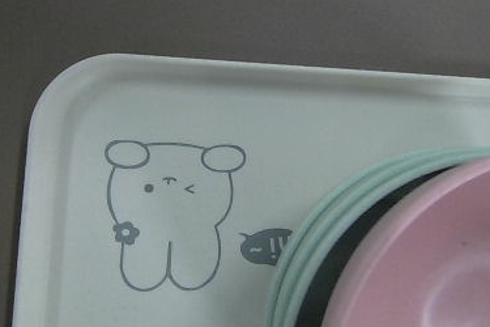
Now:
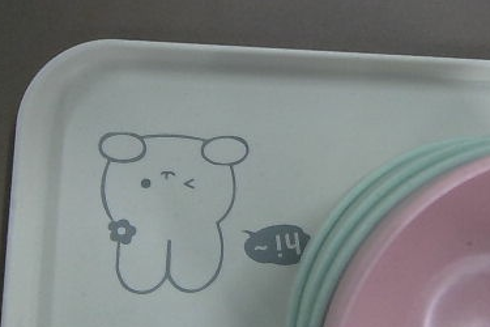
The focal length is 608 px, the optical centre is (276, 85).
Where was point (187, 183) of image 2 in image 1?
[187, 188]
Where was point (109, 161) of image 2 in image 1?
[114, 167]
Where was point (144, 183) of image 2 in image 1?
[147, 188]
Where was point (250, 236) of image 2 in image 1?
[246, 238]
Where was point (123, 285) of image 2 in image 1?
[126, 283]
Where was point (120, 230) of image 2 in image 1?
[125, 232]
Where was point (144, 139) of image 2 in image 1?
[148, 146]
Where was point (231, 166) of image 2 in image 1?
[229, 173]
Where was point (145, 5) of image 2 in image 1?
[150, 21]
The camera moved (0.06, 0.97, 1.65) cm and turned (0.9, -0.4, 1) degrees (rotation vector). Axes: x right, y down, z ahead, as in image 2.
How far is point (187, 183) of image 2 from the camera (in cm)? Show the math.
Same point in image 1: (187, 188)
Lens distortion: small
Without the rotation = (187, 188) rotated by (-0.9, 0.4, -1) degrees = (193, 199)
Disparity in y = 199 - 183 = 16 px
Pixels from centre = 199 - 85 = 114 px
Depth = (focal length * move down - pixels from centre * move ahead) / disparity = (608 * 0.97 - 114 * 1.65) / 16 = (589.76 - 188.1) / 16 = 401.66 / 16 = 25.1 cm
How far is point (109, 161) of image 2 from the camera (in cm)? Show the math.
Same point in image 1: (114, 167)
Lens distortion: small
Without the rotation = (114, 167) rotated by (-0.9, 0.4, -1) degrees = (120, 179)
Disparity in y = 179 - 161 = 18 px
Pixels from centre = 179 - 85 = 94 px
Depth = (focal length * move down - pixels from centre * move ahead) / disparity = (608 * 0.97 - 94 * 1.65) / 18 = (589.76 - 155.1) / 18 = 434.66 / 18 = 24.1 cm
